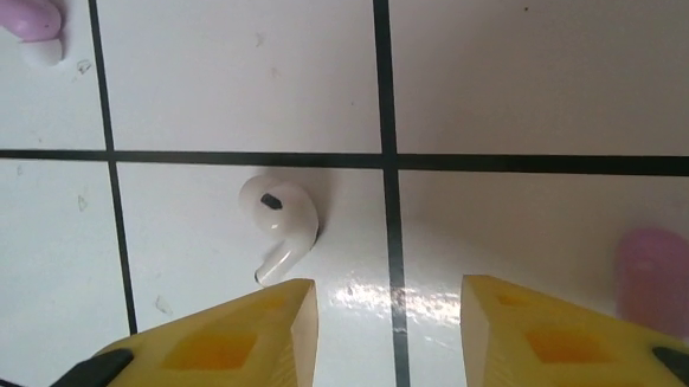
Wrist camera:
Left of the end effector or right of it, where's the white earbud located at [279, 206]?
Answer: Left.
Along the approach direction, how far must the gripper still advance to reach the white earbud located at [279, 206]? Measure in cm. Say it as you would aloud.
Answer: Three centimetres.
